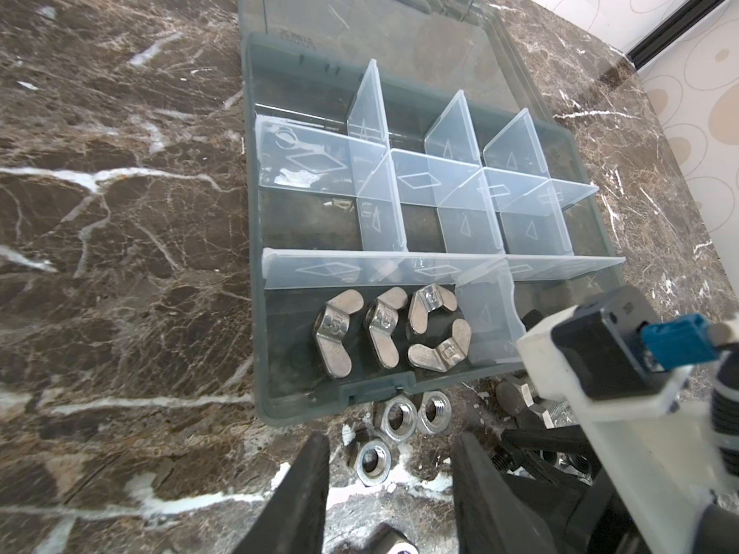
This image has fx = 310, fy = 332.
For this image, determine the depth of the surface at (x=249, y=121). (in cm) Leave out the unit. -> 16.6
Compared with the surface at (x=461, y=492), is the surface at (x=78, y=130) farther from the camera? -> Yes.
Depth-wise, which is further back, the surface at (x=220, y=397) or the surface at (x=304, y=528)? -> surface at (x=220, y=397)
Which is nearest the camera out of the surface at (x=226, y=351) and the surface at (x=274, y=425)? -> surface at (x=274, y=425)
